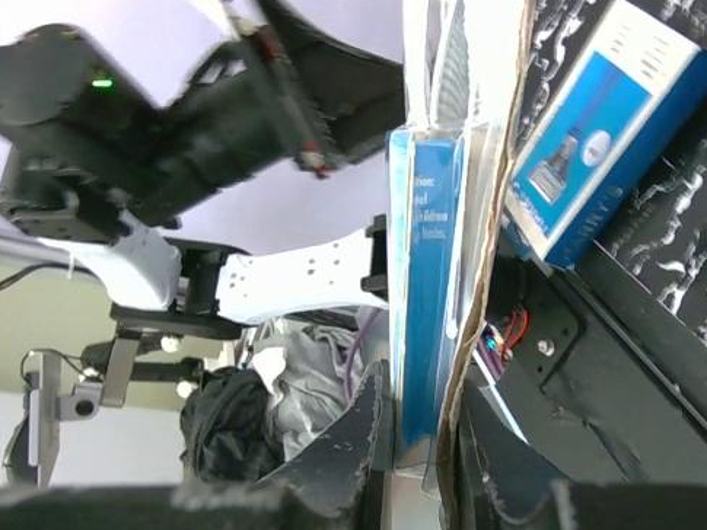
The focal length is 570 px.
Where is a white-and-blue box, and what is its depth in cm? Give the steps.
Position in the image: (639, 77)
Opposite edges: (530, 253), (672, 30)
Size in the image = √((672 - 530)² + (253 - 30)²) = 264 px
Physical size ≈ 19.2 cm
Distance from the camera = focal length · physical size / size in the image = 570 · 19.2 / 264 = 41.5 cm
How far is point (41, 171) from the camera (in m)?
0.32
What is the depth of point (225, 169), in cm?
34.3
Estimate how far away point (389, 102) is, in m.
0.30
